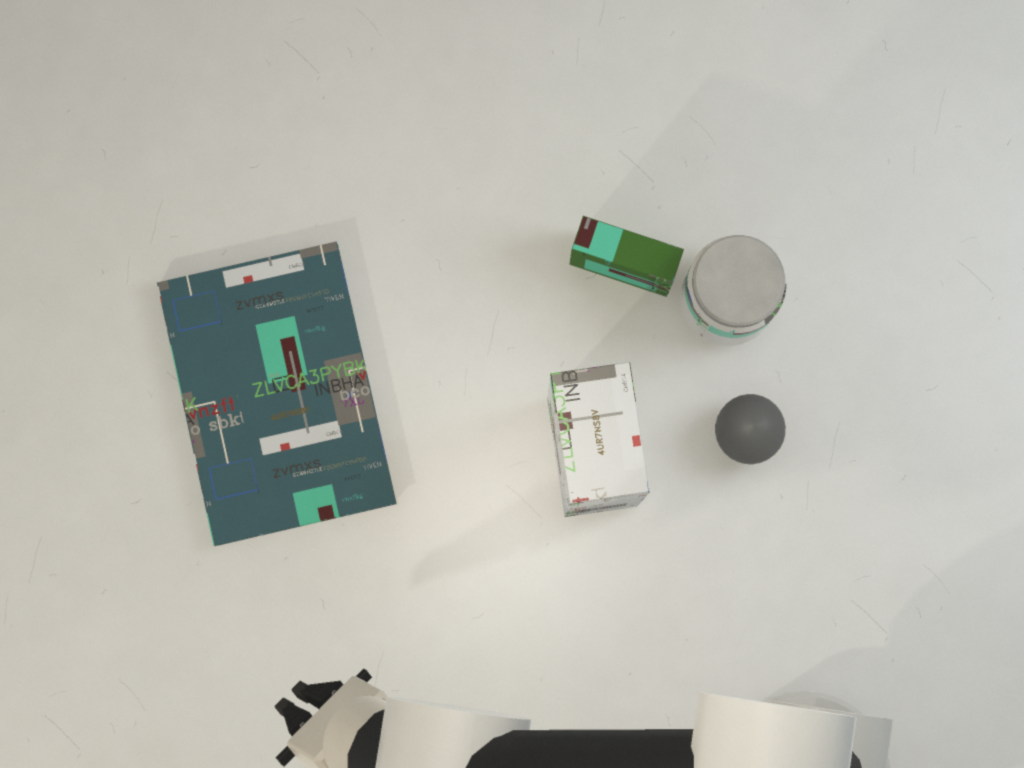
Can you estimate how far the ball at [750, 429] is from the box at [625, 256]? 0.17 m
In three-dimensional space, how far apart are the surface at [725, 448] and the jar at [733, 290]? 0.13 m
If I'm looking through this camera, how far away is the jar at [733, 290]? 1.69 m
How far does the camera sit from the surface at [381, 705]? 1.56 m
